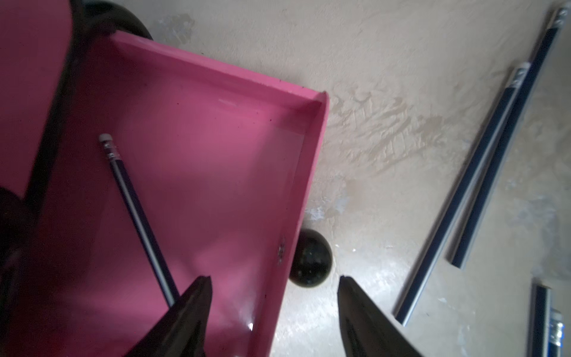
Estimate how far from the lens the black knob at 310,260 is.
11.4 cm
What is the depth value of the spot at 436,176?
13.9 cm
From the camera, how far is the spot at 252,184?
13.6 cm
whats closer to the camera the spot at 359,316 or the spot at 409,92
the spot at 359,316
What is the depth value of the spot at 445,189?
13.9 cm
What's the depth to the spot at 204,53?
14.4 cm
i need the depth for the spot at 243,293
13.5 cm
